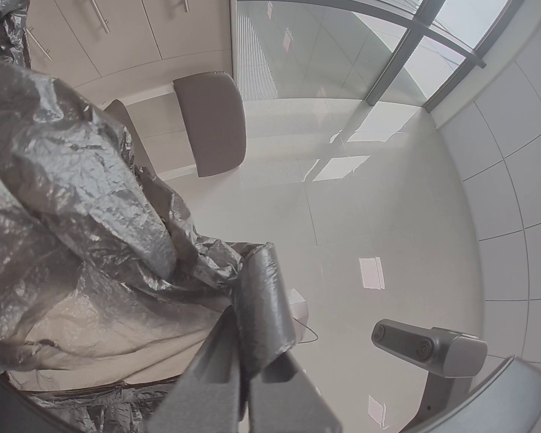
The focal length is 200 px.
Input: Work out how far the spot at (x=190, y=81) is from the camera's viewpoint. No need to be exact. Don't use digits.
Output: Four hundred forty-seven millimetres
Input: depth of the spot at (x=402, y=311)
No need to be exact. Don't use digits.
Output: One thousand one hundred fifty-four millimetres
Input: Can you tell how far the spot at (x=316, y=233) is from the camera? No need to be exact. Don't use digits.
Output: One thousand one hundred ninety-five millimetres
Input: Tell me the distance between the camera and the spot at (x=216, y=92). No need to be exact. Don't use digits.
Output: Four hundred ninety-nine millimetres
